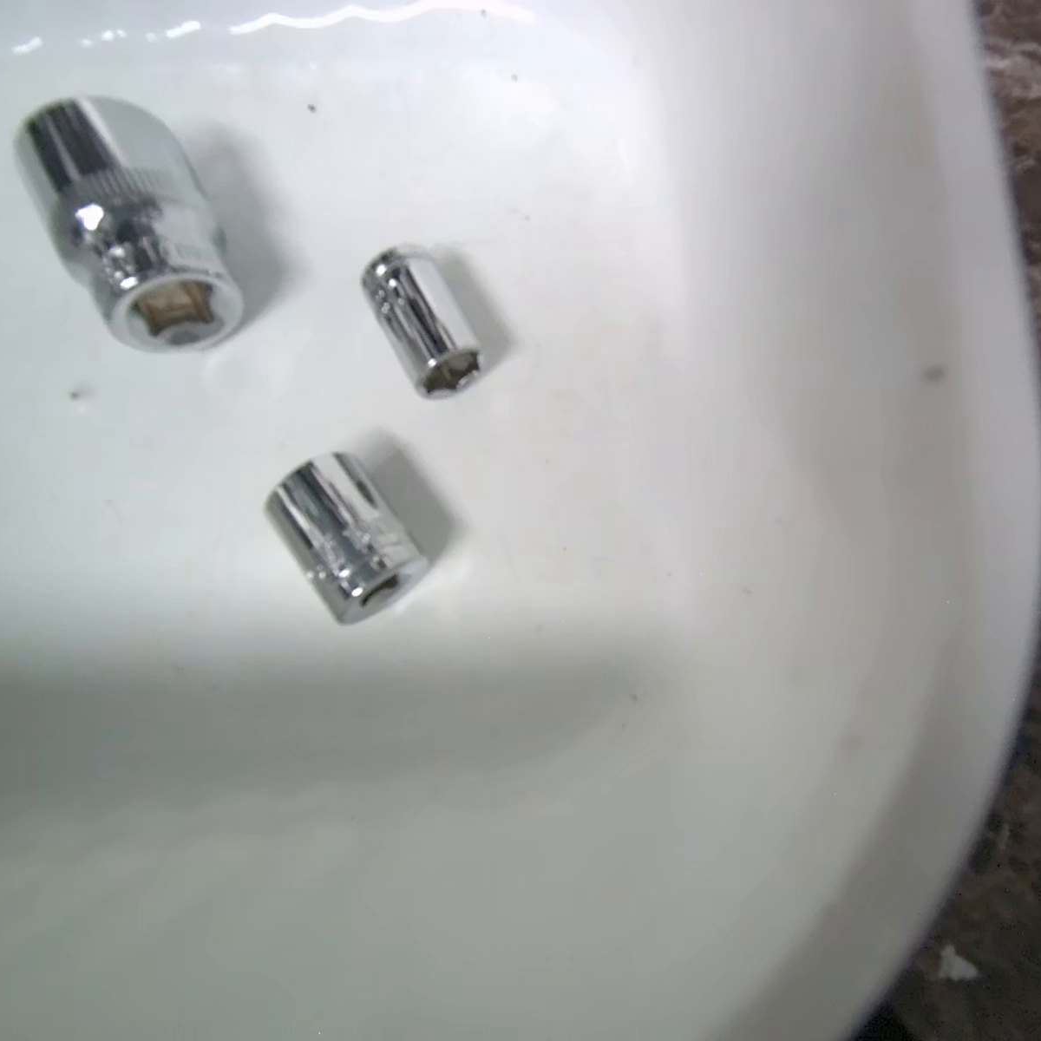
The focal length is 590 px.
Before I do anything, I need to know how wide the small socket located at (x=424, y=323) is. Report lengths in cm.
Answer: Approx. 1.3 cm
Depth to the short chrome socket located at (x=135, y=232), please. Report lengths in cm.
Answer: Approx. 9.0 cm
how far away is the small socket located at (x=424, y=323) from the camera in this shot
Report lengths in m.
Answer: Approx. 0.099 m
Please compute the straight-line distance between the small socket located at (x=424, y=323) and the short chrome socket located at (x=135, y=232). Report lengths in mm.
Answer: Approx. 44 mm
